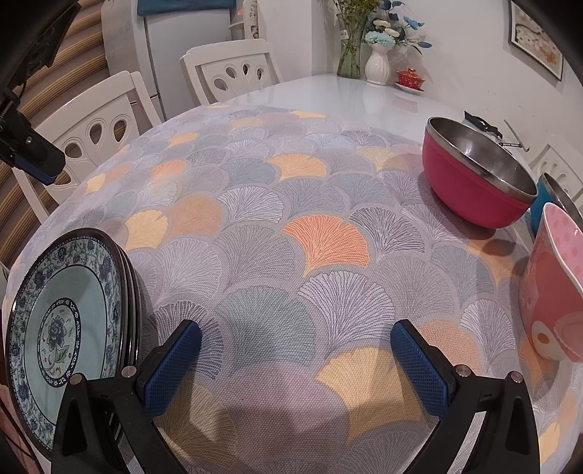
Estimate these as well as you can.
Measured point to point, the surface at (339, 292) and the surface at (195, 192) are 13.7cm apart.
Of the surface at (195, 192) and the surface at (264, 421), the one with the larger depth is the surface at (195, 192).
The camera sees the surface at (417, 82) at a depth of 49.3cm.
